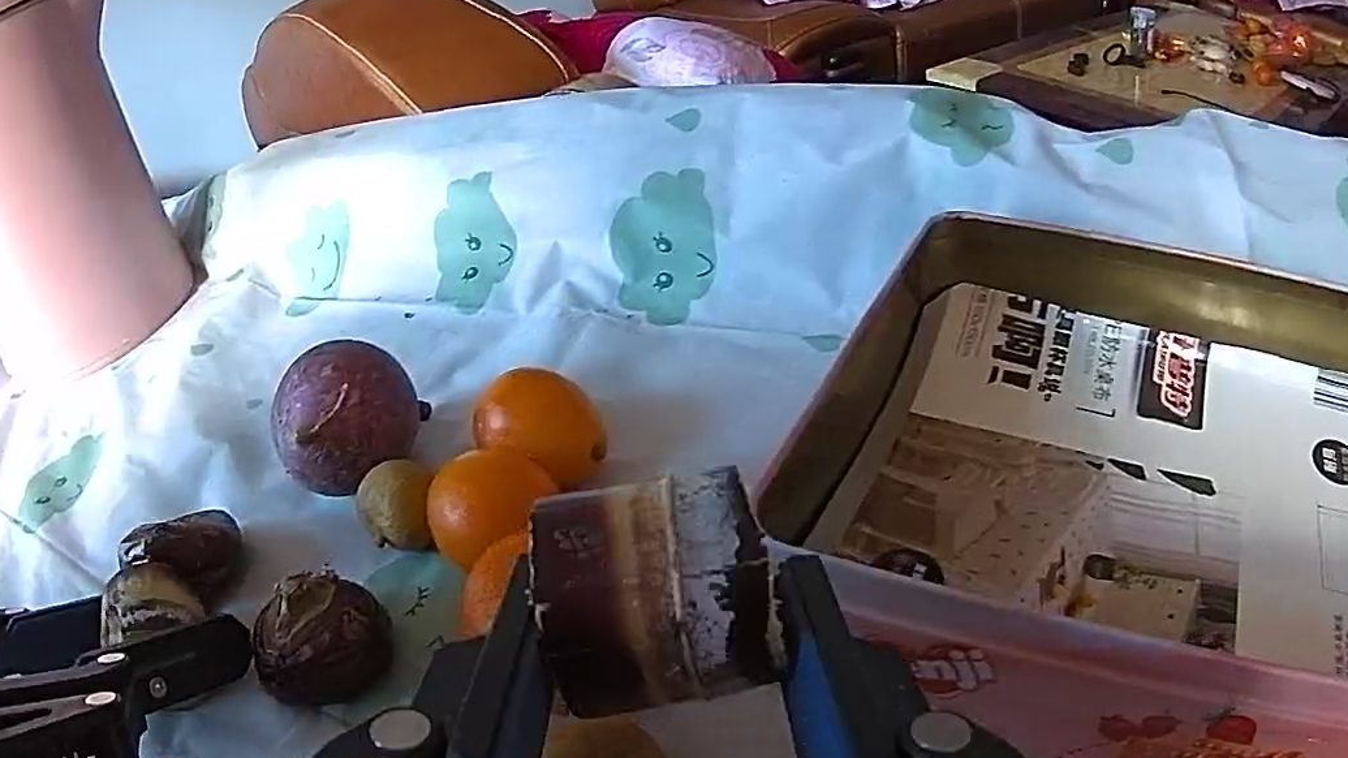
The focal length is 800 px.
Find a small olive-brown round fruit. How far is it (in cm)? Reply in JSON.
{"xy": [395, 489], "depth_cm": 21.8}
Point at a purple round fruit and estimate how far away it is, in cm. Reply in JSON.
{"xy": [344, 412], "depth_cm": 22.3}
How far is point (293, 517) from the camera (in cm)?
24.4
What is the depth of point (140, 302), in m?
0.384
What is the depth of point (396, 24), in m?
1.184
